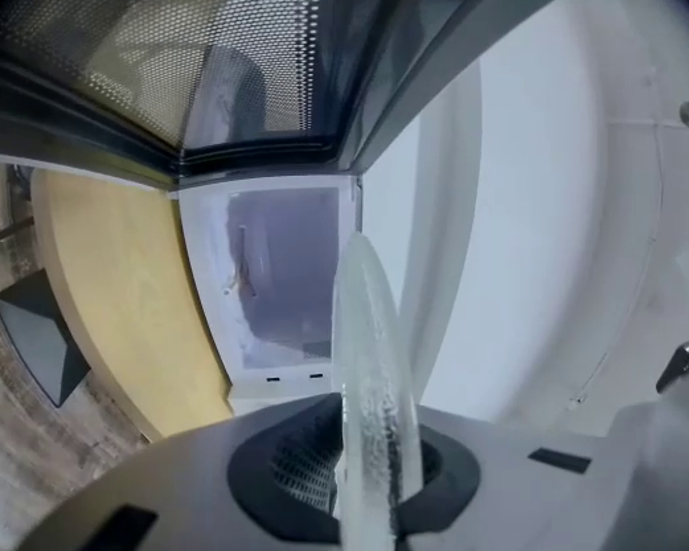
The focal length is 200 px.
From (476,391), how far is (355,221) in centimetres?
151.0

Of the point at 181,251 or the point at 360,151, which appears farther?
the point at 181,251

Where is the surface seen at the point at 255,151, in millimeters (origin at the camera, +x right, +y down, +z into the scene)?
(-83, -120, 168)

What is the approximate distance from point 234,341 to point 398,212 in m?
0.686

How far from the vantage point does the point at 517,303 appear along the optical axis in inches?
34.03

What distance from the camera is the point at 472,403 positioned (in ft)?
3.802

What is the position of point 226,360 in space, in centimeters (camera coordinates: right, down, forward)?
(-20.4, 14.3, 29.5)

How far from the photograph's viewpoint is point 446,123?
25.72 inches

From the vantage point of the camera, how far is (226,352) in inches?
11.41

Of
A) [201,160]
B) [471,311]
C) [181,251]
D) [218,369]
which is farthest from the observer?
[471,311]

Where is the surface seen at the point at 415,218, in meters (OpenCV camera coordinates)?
(0.281, -0.228, 0.761)

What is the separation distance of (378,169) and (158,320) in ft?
2.405

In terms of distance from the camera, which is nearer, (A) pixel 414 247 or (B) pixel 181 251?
(B) pixel 181 251

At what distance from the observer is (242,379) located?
12.41 inches

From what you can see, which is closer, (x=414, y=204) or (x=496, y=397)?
(x=414, y=204)

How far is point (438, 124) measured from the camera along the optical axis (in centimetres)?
65.2

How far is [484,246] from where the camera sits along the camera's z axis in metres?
0.689

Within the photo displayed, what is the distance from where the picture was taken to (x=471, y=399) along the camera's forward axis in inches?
44.30

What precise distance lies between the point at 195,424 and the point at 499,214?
1.038 metres

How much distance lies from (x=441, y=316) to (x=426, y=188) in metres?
0.542

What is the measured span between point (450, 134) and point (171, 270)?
0.968 m

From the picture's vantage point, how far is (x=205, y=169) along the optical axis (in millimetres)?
165

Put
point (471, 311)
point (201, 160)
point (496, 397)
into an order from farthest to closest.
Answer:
point (496, 397)
point (471, 311)
point (201, 160)
